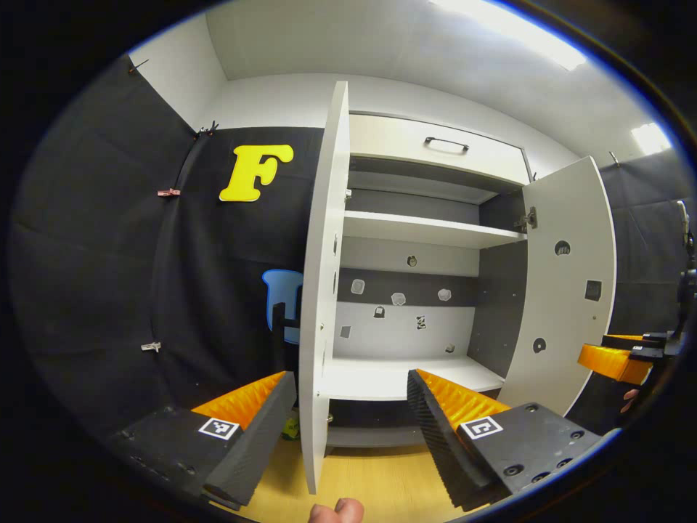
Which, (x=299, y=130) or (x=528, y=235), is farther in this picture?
(x=299, y=130)

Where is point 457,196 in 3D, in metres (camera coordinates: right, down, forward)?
(0.137, -0.094, 0.261)

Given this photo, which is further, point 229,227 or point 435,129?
point 229,227

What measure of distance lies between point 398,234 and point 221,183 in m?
0.30

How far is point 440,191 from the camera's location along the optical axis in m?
0.25

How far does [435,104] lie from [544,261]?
0.36 meters

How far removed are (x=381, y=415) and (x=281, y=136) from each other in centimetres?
51.6

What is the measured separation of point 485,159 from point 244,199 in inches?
13.11

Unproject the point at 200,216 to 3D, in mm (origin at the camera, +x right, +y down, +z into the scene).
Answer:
(-242, -84, 318)

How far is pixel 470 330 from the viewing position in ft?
0.91

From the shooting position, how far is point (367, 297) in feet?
0.90

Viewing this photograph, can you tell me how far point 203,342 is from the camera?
29.9 cm

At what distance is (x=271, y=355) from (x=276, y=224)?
0.22 meters

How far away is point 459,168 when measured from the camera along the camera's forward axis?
18.1 centimetres

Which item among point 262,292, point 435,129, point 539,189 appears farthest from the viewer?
point 262,292

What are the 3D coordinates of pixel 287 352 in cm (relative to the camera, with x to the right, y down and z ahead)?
(-9.2, 15.4, 31.3)

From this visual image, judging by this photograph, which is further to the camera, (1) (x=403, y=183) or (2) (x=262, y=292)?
(2) (x=262, y=292)

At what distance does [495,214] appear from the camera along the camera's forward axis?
239mm

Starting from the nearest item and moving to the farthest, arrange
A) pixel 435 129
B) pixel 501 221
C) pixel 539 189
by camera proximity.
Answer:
pixel 539 189
pixel 435 129
pixel 501 221

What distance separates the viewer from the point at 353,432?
0.776 ft

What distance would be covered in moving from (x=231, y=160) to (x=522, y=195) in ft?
1.41

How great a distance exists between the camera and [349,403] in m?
0.24

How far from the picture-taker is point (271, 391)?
0.10 metres
